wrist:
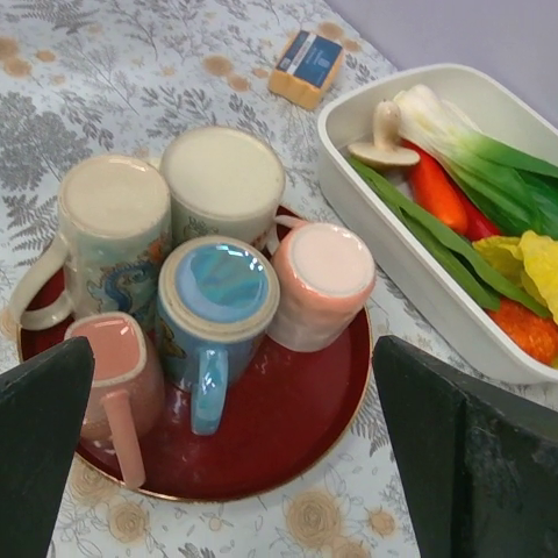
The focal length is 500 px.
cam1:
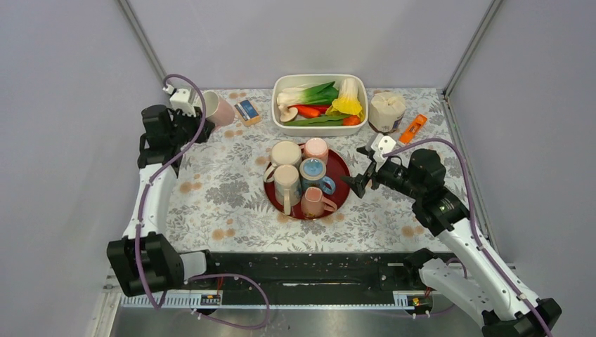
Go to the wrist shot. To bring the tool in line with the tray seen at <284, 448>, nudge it right.
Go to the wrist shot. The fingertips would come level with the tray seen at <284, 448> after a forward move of 79 mm.
